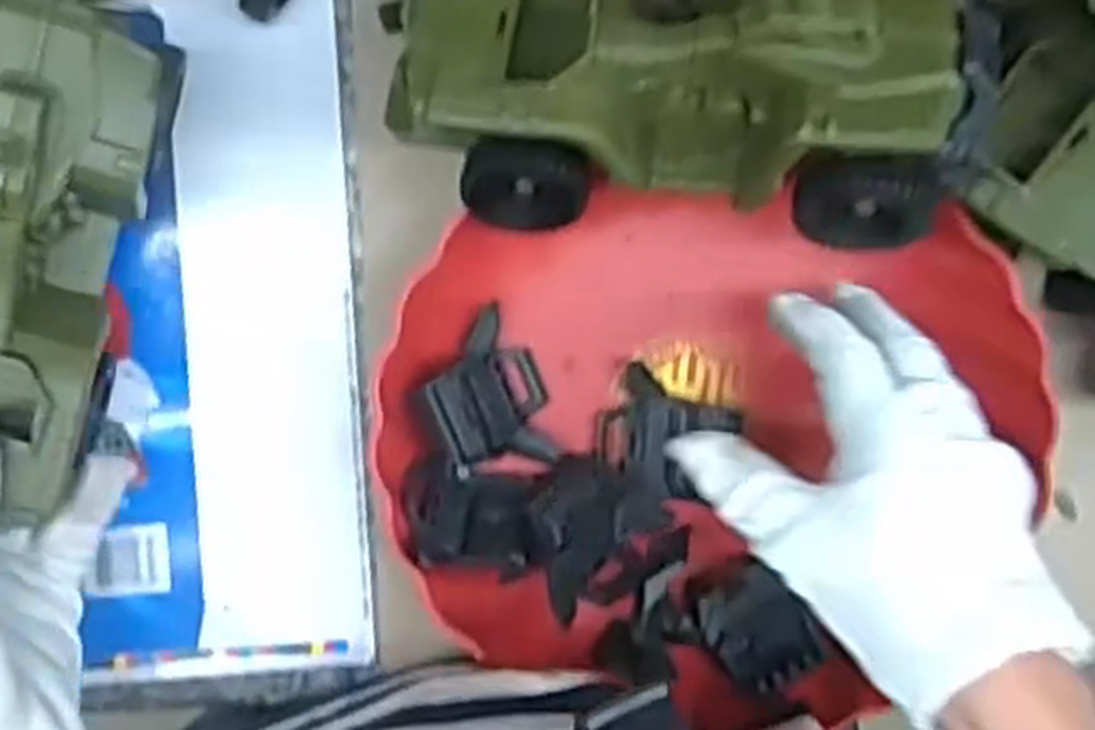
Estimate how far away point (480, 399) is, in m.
0.490
